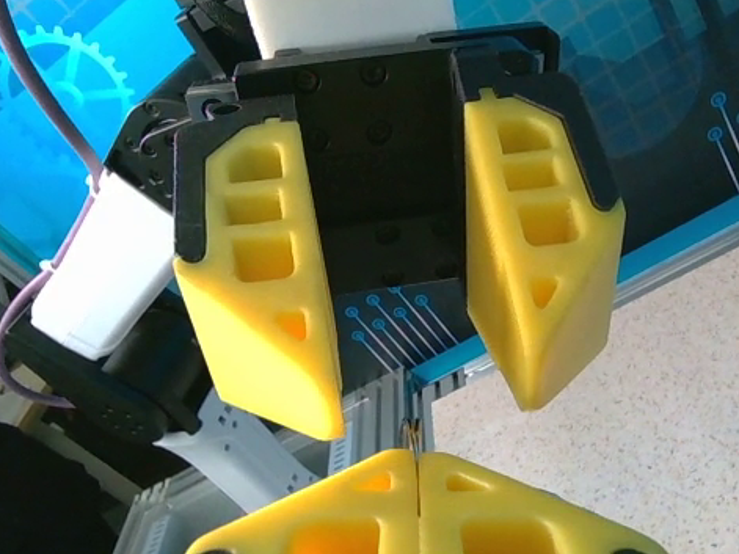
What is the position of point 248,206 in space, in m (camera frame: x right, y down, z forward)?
(-0.024, -0.014, 0.122)

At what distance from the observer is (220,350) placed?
116mm

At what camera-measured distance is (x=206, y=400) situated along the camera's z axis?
48.9cm

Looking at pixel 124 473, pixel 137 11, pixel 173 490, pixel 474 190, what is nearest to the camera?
pixel 474 190

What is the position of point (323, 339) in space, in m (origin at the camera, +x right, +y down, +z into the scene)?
(-0.007, 0.010, 0.104)

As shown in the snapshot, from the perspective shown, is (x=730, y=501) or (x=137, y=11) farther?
(x=137, y=11)

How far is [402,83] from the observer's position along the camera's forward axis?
0.148 metres

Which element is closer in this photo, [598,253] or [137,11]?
[598,253]

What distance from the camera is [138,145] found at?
0.270 m

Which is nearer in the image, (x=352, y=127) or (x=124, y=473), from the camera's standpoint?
(x=352, y=127)

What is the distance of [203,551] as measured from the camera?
0.215ft

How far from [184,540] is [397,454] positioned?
100.5cm

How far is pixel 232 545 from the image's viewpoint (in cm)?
6.6

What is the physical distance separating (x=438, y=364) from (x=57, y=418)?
1564mm

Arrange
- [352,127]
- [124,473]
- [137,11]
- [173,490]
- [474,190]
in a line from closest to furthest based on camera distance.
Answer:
1. [474,190]
2. [352,127]
3. [137,11]
4. [173,490]
5. [124,473]

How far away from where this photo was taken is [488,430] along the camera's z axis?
0.730 m

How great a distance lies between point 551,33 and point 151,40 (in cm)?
61.2

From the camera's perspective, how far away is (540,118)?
0.129m

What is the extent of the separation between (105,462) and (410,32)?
2240 mm

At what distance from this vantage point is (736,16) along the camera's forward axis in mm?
630

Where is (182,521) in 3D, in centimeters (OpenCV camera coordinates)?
(-29.4, 38.8, 100.4)

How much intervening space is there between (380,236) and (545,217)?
2.50 inches

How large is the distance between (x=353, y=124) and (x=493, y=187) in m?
0.050
